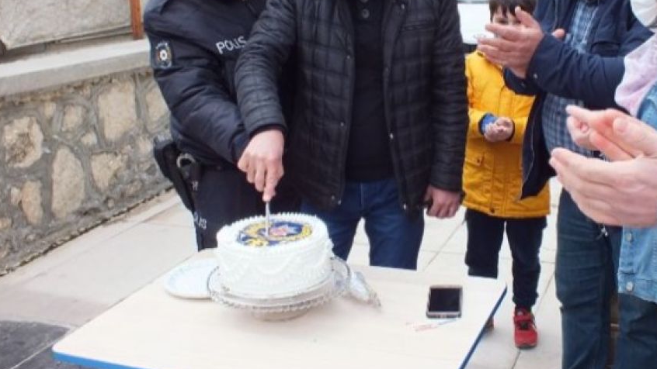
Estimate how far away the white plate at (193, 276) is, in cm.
200.2
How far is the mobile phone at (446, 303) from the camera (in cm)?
184.4
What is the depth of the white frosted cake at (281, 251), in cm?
173.5
